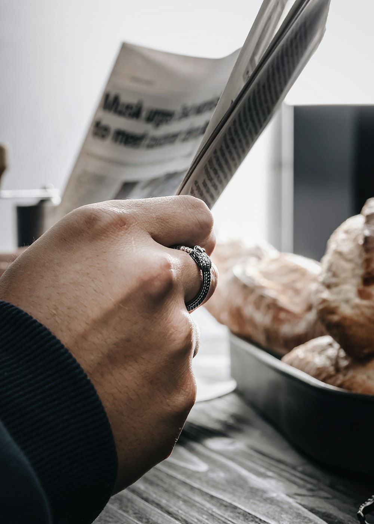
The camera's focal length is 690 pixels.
Q: What is the distance between the camera and the silver ring, in centimetres? Leave out the unit.
A: 28.6
Q: How far from the camera would you say the spot at (65, 381) is, in centimetres? Leave out the unit.
A: 25.3
Q: What's the straight distance from the spot at (28, 425) over to the silver ring at (204, 271), in centimetres? Leave out the unit.
A: 9.3
Q: Any idea how far the spot at (65, 381) is from the spot at (134, 250), in centimetres? Leave out the unit.
A: 5.7
Q: Please report the distance between the lens and the spot at (134, 250). (Unit: centimetres) Leave out the unit.
A: 27.0
Q: How far away does the spot at (168, 345) sit from the point where this was shot, in centimetres? Leave out the unit.
A: 26.8
Q: What's the camera's distance to the spot at (28, 425), in centimetres? Leave out the unit.
A: 24.9
